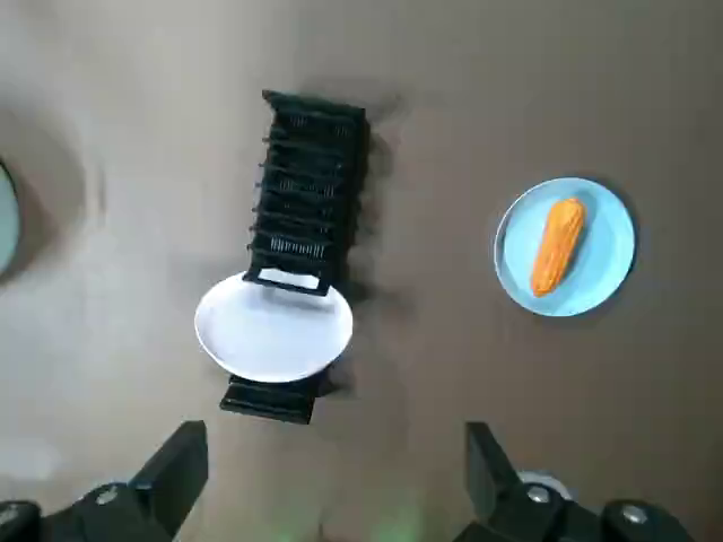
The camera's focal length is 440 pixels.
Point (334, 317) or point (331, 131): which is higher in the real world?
point (334, 317)

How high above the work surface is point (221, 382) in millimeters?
0 millimetres

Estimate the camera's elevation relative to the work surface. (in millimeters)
599 millimetres

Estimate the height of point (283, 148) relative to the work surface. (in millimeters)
30 millimetres

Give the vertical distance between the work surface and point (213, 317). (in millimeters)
97 millimetres

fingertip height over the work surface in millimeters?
456 millimetres

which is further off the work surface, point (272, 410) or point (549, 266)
point (272, 410)

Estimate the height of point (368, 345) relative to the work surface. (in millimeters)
0 millimetres

